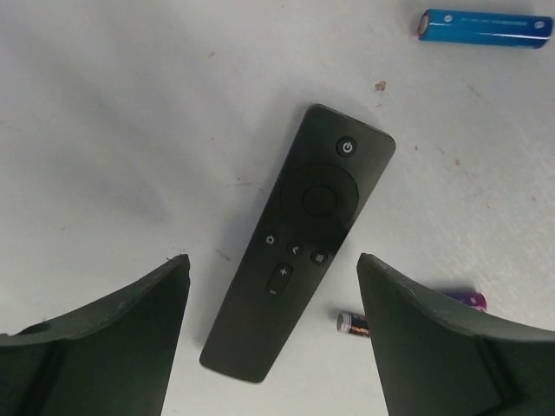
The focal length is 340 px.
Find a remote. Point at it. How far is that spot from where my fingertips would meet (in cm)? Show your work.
Where the fingertips would meet: at (276, 251), depth ~ 14.9 cm
Remote: at (338, 158), depth ~ 13.1 cm
Ahead = object depth - fingertip depth = 13.1 - 14.9 = -1.8 cm
Right of the fingertips ~ 2.4 cm
Down from the fingertips ~ -3.8 cm
Straight-line distance = sqrt(ahead**2 + right**2 + down**2) = sqrt((-1.8)**2 + 2.4**2 + (-3.8)**2) = 4.8 cm
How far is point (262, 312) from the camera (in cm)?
16.4
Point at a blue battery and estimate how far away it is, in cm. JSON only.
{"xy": [517, 30], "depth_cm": 11.5}
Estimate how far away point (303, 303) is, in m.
0.16
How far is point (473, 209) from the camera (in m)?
0.15
